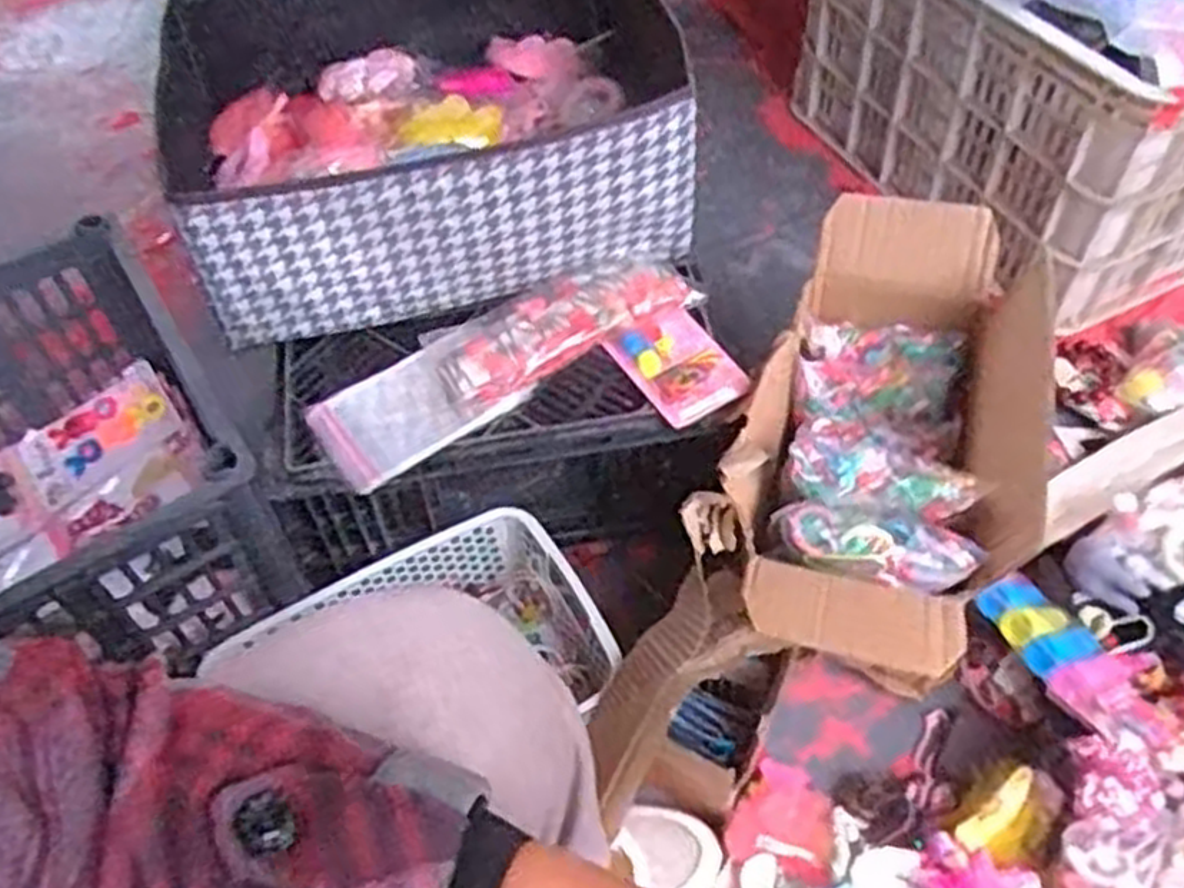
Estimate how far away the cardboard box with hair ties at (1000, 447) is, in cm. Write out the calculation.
Endpoints: (897, 197), (900, 681)
Actual size ≈ 36.9 cm
Size in pixels = √((900 - 897)² + (681 - 197)²) = 484 px
Focal length ≈ 1010 px
Distance from the camera = focal length × actual size / size in pixels = 1010 × 36.9 / 484 = 77.0 cm
